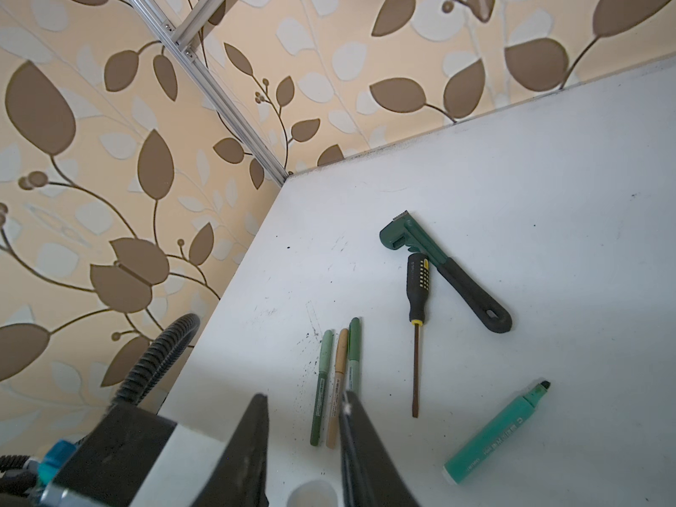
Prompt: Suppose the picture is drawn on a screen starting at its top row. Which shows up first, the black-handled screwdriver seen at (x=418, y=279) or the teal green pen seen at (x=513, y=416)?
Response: The black-handled screwdriver

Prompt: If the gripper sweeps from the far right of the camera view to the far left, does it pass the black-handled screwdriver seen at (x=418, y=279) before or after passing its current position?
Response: Before

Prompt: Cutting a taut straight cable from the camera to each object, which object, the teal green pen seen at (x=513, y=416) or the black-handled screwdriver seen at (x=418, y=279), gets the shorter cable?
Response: The teal green pen

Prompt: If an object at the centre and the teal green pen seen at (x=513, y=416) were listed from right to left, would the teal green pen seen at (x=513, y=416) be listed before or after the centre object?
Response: Before

